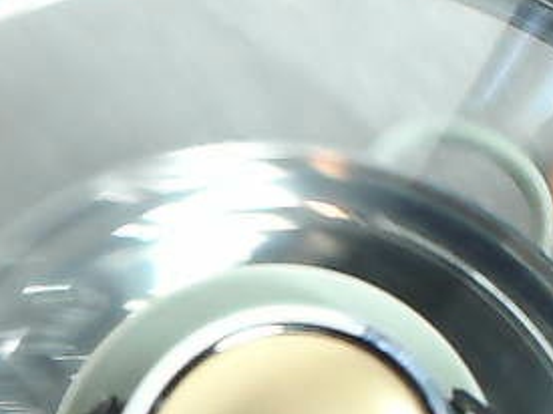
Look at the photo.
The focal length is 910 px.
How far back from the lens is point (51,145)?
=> 46.2 centimetres
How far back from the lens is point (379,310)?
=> 13.5 centimetres
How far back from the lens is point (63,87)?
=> 47.9 centimetres
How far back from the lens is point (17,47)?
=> 48.4 centimetres
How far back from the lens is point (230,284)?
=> 13.5 centimetres
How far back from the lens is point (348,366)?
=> 11.0 centimetres
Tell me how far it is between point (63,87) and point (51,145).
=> 3.5 centimetres
